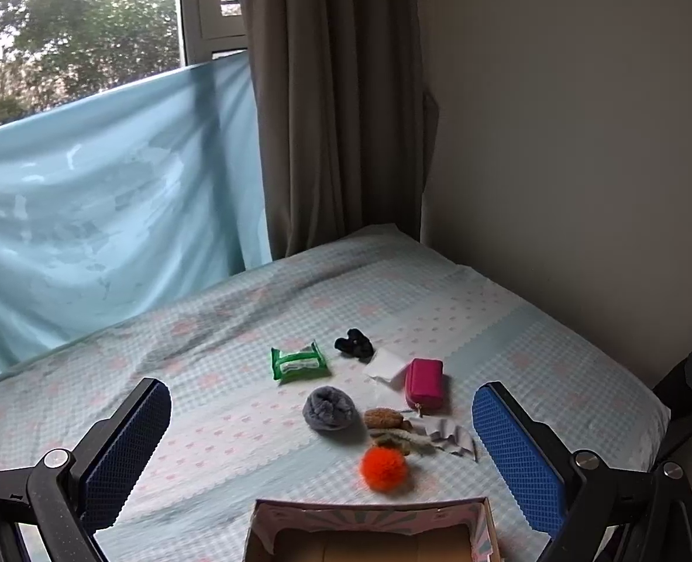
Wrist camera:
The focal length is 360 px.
- What distance separates the spot at (570, 163) from the camera?
a) 44.2 centimetres b) 26.2 centimetres c) 15.5 centimetres d) 74.7 centimetres
- d
- Give me the range from the camera to the spot at (547, 383).
a) 65.1 centimetres b) 96.2 centimetres
- a
- Which is closer to where the photo was taken from, the spot at (251, 259) or the spot at (240, 321)?
a) the spot at (240, 321) b) the spot at (251, 259)
- a
- Looking at this photo, what's the depth of the spot at (613, 302)?
a) 22.8 centimetres b) 75.1 centimetres c) 41.4 centimetres
- b
- Say how far the spot at (251, 259) is from the spot at (240, 321).
a) 10.0 centimetres b) 46.3 centimetres c) 21.5 centimetres
- b
